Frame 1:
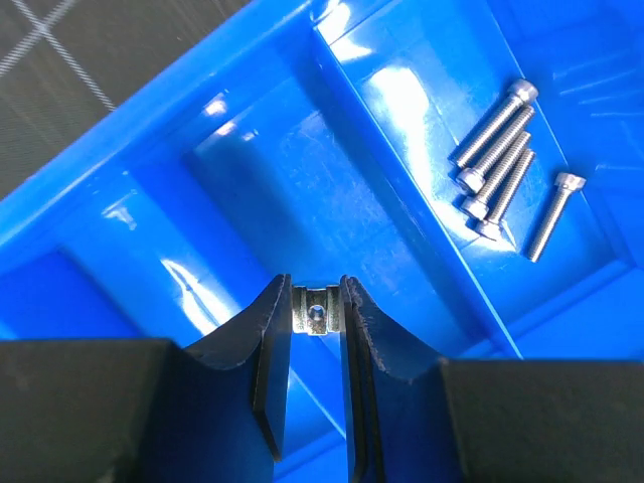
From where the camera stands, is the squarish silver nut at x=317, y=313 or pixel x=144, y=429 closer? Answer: It looks like pixel x=144, y=429 is nearer.
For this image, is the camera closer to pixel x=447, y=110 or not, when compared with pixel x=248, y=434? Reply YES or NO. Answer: NO.
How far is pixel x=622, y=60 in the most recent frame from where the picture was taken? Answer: 13.9 centimetres, roughly.
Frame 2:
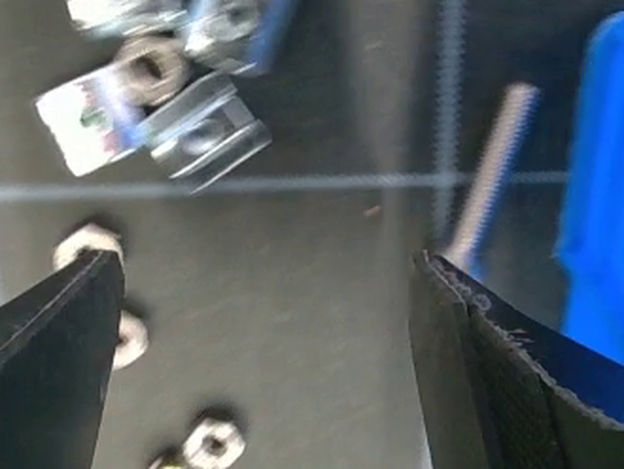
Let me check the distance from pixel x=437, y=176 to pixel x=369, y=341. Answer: My estimate is 4.5 centimetres.
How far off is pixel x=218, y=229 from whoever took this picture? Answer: Somewhere near 17.1 centimetres.
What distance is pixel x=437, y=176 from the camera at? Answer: Approximately 16.7 centimetres.
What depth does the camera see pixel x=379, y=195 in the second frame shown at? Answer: Maybe 16.9 centimetres.
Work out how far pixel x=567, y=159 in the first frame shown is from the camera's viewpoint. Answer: I'd estimate 19.8 centimetres.
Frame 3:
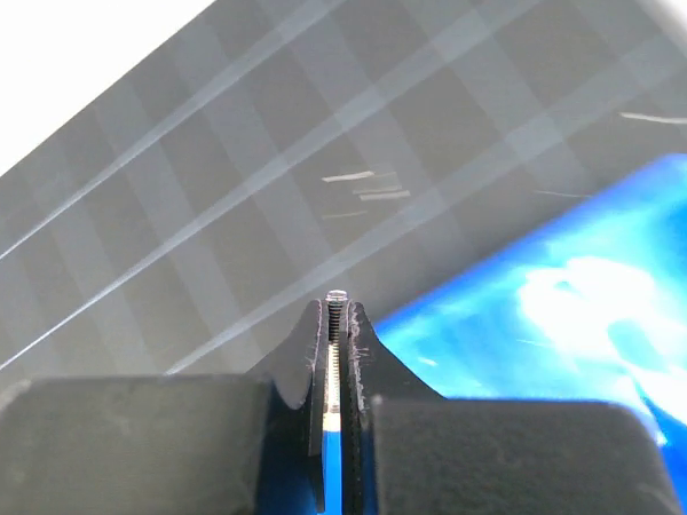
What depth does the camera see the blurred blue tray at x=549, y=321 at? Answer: The depth is 34.2 centimetres.
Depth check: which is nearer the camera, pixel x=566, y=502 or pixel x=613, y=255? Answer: Pixel x=566, y=502 is nearer the lens.
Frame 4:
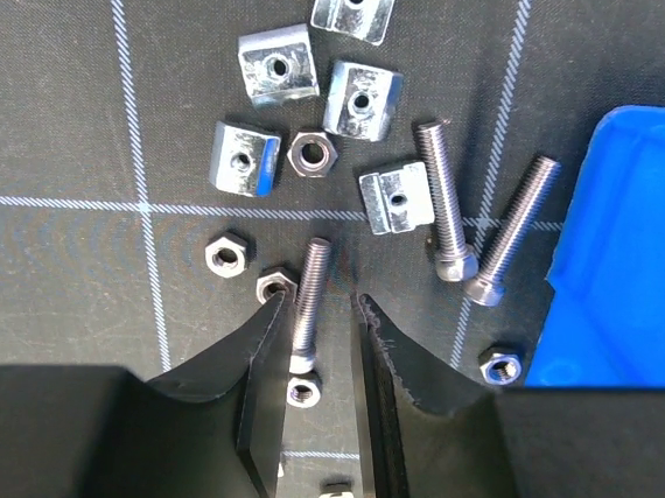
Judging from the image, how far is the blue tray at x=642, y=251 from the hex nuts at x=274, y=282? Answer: Roughly 10.4 centimetres in a straight line.
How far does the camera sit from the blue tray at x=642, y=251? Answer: That's 10.8 centimetres.
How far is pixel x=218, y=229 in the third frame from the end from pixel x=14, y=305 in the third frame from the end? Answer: Roughly 6.7 centimetres.
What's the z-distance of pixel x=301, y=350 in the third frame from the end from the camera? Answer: Looks like 18.6 centimetres.
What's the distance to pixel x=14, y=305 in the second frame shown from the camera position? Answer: Somewhere near 10.9 centimetres.
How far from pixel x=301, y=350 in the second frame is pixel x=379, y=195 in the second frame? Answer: It comes to 4.5 centimetres.
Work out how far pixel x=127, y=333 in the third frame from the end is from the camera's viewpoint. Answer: Estimated at 18.1 centimetres.
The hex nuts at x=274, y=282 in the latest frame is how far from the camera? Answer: Approximately 15.4 centimetres.
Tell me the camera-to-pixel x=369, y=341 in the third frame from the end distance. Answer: Roughly 18.5 centimetres.
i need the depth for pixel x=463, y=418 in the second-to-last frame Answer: Maybe 3.3 centimetres.
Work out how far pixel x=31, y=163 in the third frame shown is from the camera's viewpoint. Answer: About 49.1 centimetres.
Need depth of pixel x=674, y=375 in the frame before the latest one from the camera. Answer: The depth is 31.8 centimetres.
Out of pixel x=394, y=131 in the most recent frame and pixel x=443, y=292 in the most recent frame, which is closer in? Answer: Pixel x=394, y=131 in the most recent frame, by the look of it.
